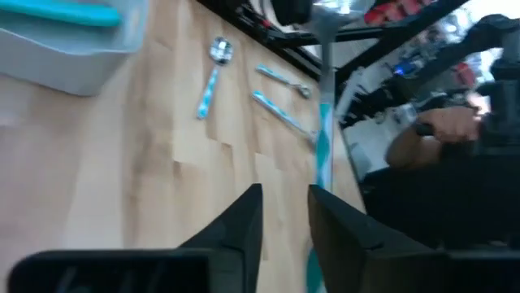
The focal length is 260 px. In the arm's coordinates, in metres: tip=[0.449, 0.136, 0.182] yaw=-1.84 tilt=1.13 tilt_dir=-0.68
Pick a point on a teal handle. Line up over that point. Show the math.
Teal handle: pixel (74, 12)
Where the gripper would land: (135, 268)
Gap right in the image ≈ -0.129 m
Gap up in the image ≈ 0.204 m
Image right, in the arm's axes = (cos(yaw), sin(yaw)) = (cos(-1.84), sin(-1.84)) = (-0.266, -0.964)
Image up, in the arm's axes = (-sin(yaw), cos(yaw)) = (0.964, -0.266)
Move = gap right * image right + gap up * image up = -0.129 * (-0.266, -0.964) + 0.204 * (0.964, -0.266) = (0.231, 0.070) m
Target = tip + move = (0.449, 0.136) + (0.231, 0.070) = (0.680, 0.206) m
Length of the move = sqrt(0.231^2 + 0.070^2) = 0.241 m
Lined up to begin with (within 0.02 m)? 0.241 >= 0.02, so no
